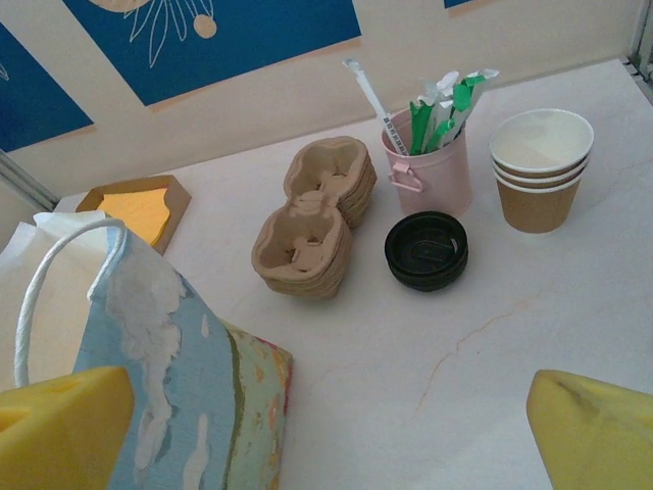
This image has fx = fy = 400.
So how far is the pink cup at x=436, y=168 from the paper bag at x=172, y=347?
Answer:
I'd say 31.9 cm.
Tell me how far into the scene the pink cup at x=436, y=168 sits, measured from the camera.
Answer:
I'd estimate 43.6 cm.
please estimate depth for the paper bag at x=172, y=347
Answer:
Close to 26.0 cm.
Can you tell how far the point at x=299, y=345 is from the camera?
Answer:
The camera is 47.0 cm from the point at x=299, y=345.
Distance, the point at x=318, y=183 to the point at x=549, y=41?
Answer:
approx 41.4 cm
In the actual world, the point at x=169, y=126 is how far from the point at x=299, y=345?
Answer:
53.5 cm
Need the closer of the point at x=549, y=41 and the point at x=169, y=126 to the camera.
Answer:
The point at x=549, y=41 is closer.
